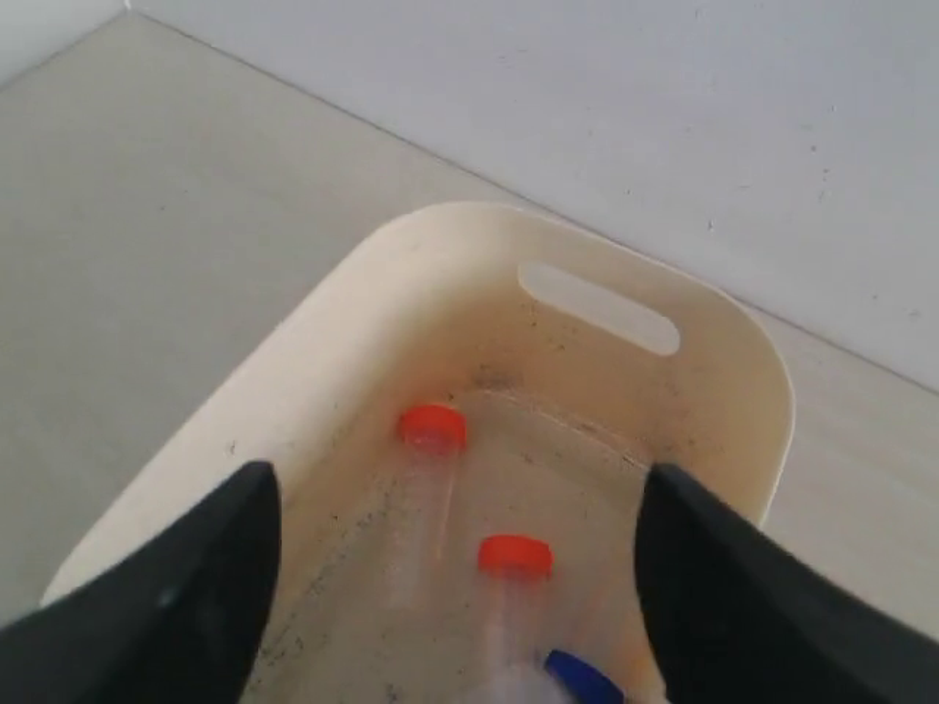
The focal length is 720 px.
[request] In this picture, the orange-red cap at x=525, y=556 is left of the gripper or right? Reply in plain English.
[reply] Right for the orange-red cap at x=525, y=556.
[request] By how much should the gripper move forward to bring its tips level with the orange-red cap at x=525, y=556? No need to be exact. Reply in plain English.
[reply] Approx. 178 millimetres.
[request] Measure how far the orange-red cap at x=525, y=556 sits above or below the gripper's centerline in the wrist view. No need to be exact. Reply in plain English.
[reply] 150 millimetres down.
